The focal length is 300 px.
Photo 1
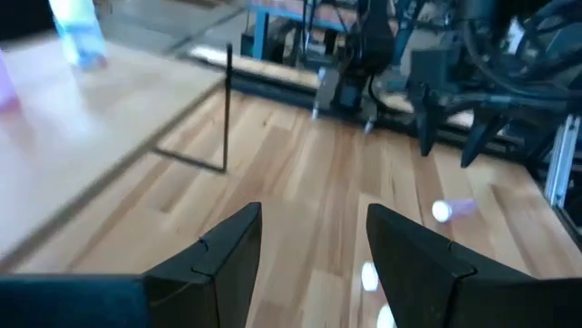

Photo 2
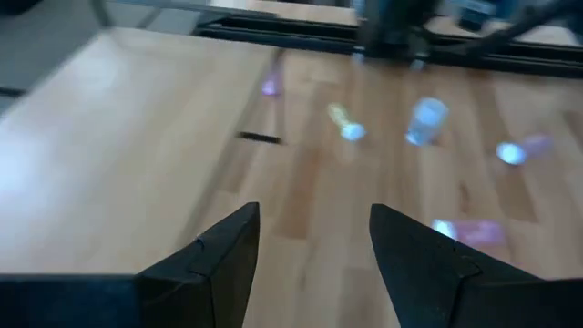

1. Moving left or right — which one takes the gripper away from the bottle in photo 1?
Right.
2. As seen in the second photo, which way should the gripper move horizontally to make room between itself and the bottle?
Left.
